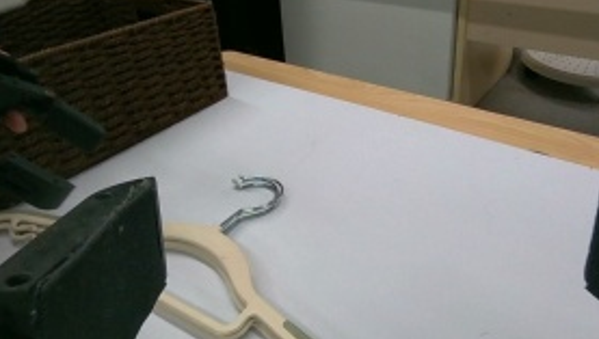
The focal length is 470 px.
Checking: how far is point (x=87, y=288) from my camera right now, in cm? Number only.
7.1
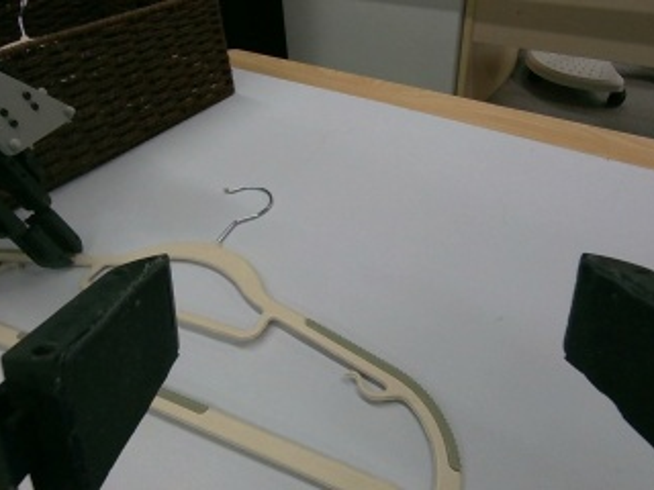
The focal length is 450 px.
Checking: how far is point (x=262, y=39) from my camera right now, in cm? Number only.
157.2
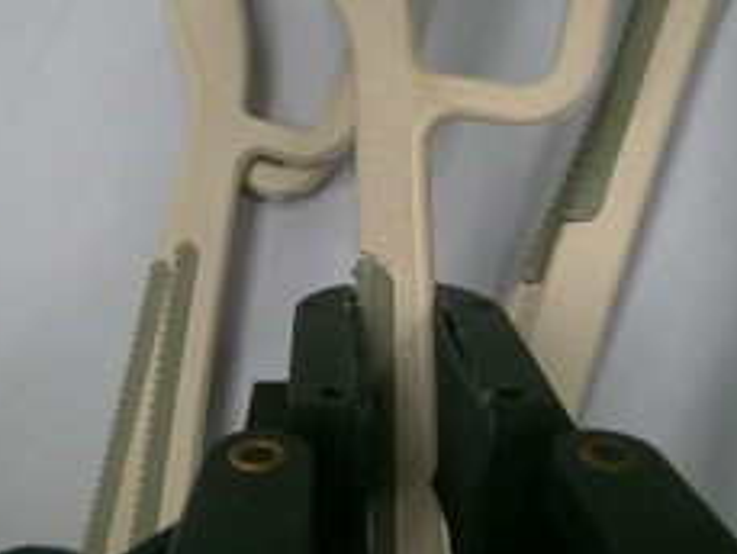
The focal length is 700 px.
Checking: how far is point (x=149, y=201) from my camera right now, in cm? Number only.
16.0
